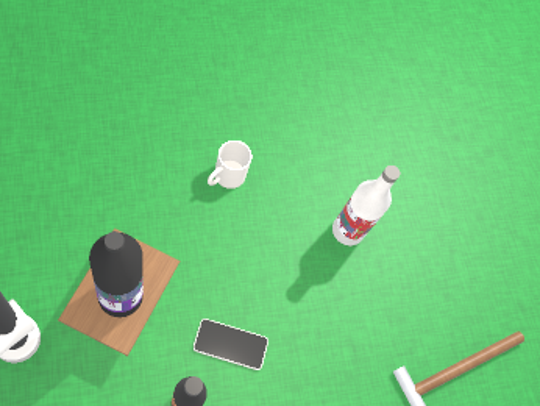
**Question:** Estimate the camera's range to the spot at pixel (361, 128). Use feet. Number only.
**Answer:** 5.5

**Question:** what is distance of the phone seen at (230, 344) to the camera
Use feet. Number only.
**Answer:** 4.5

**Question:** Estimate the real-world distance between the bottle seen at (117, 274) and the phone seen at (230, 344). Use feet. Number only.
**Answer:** 1.3

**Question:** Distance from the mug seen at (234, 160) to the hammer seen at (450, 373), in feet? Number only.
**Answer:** 2.2

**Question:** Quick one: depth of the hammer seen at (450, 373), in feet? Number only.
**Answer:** 4.7

